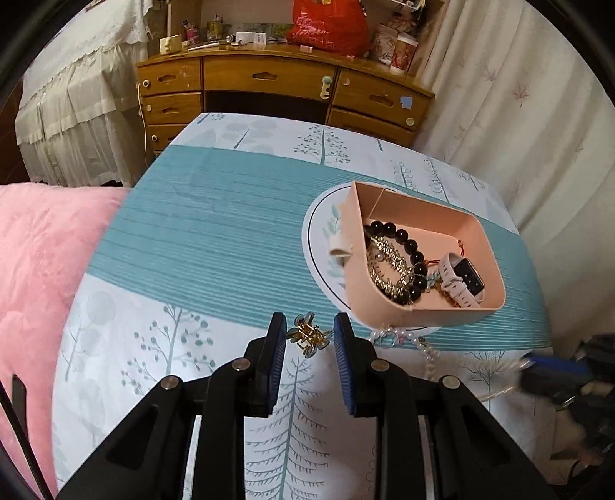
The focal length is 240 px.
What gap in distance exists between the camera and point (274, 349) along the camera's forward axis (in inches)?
3.64

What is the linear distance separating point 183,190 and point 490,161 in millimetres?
658

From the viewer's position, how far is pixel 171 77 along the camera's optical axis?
60.5cm

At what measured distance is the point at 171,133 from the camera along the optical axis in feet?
2.736

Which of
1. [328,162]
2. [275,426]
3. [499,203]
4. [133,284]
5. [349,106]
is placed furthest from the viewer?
[349,106]

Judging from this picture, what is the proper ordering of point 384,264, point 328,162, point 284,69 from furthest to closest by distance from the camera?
point 284,69 → point 328,162 → point 384,264

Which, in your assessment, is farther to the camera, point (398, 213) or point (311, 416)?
point (398, 213)

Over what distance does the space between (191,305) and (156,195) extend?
155 millimetres

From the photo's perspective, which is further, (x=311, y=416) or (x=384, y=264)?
(x=384, y=264)

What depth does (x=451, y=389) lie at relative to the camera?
0.060 meters

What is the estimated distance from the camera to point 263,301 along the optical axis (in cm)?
19.5

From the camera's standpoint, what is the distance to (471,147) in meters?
0.442

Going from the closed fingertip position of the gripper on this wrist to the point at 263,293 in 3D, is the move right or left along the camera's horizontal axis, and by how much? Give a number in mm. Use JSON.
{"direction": "left", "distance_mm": 37}

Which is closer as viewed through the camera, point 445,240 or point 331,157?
point 445,240

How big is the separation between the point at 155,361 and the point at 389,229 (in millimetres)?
260

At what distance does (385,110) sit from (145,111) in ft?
3.305

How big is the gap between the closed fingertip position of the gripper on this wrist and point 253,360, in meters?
0.050

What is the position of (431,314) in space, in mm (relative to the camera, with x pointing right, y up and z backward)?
(103, -44, -171)

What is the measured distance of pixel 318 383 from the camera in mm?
166

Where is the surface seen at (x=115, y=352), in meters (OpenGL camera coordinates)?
(-0.165, -0.080, -0.144)

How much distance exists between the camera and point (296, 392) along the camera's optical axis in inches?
6.29

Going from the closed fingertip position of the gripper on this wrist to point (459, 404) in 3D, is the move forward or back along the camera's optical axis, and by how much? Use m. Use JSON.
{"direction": "back", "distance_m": 0.078}

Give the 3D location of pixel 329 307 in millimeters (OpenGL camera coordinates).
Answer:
(20, -40, -202)

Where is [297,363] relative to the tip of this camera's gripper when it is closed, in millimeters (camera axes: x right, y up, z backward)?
(-6, -45, -42)

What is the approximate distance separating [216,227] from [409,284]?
0.199 metres

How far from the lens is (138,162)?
2.971ft

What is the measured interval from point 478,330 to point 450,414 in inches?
8.89
